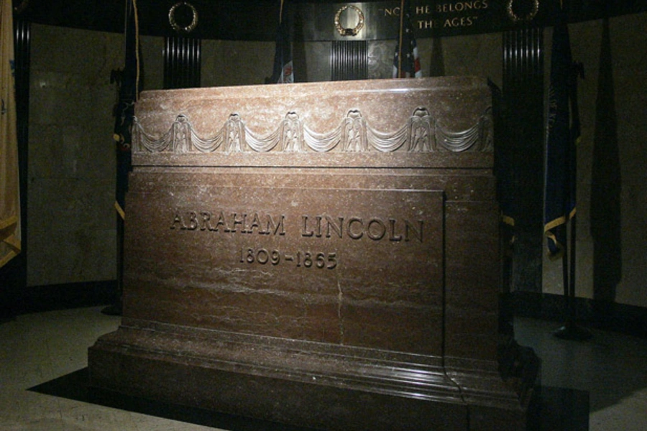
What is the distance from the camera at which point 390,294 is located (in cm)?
315

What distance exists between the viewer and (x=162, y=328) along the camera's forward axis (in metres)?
3.68

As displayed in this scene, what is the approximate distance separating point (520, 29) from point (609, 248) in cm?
236

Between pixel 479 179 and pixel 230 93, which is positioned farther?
pixel 230 93

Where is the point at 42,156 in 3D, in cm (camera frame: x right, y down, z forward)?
(-288, -61, 625)

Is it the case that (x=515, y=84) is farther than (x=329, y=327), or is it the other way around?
(x=515, y=84)

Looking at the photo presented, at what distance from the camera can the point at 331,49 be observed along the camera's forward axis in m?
6.90

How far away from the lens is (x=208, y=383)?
3406 mm

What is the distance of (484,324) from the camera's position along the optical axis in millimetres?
2980

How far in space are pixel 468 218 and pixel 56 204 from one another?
191 inches

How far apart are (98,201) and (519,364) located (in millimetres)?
4884

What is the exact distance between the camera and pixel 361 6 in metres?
6.82

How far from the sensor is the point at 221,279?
3.54 m

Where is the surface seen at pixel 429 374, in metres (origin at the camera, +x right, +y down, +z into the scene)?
(0.53, 0.79, 3.04)

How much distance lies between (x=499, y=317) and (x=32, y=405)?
264 cm

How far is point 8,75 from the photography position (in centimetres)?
503

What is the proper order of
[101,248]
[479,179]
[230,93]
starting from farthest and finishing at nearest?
[101,248], [230,93], [479,179]

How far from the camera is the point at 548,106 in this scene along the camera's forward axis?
16.9 ft

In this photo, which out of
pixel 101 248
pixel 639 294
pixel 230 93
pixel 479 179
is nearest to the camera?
pixel 479 179

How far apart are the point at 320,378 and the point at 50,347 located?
8.68 ft

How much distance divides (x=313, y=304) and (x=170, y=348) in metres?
0.93

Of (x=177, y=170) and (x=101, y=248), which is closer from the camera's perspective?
(x=177, y=170)

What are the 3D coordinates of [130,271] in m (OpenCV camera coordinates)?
(-1.20, 0.35, 3.80)
